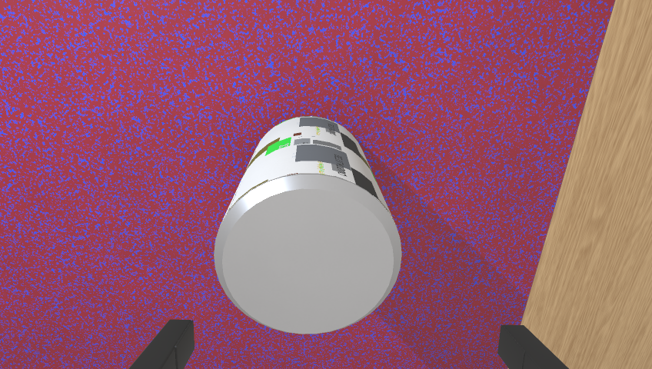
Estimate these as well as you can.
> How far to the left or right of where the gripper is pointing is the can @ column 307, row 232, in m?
Left: 0.014 m
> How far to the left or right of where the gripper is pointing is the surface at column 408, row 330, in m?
Right: 0.061 m
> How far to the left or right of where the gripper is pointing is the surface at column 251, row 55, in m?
Left: 0.050 m
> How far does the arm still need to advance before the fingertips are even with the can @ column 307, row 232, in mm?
19 mm
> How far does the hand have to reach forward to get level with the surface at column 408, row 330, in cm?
15.9 cm
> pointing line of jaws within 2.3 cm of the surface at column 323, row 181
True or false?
False
